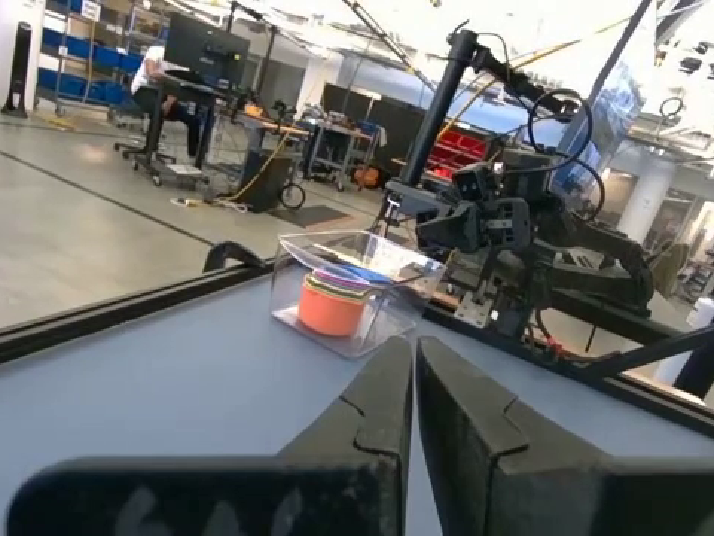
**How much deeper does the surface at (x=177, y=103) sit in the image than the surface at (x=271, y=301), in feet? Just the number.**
12.2

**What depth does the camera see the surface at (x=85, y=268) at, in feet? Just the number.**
8.0

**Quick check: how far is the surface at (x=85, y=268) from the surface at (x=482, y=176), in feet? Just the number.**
7.8

